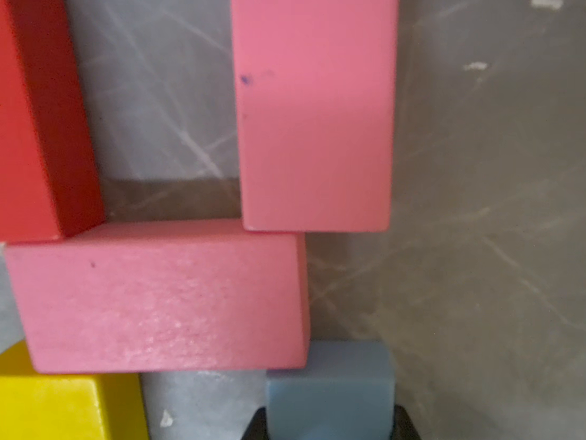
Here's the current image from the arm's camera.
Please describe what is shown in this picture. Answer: The picture shows several coloured rectangular blocks resting on a marbled surface, with the dark tips of what appears to be a gripper at the bottom edge.
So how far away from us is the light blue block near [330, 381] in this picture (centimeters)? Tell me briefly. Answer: It's 7.8 centimetres away.
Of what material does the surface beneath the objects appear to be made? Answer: Stone or a stone-like material
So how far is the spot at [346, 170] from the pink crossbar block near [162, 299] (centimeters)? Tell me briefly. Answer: It's about 4.6 centimetres.
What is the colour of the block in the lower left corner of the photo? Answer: The block in the lower left corner is yellow.
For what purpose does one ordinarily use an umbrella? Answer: An umbrella is ordinarily used to keep oneself dry in the rain.
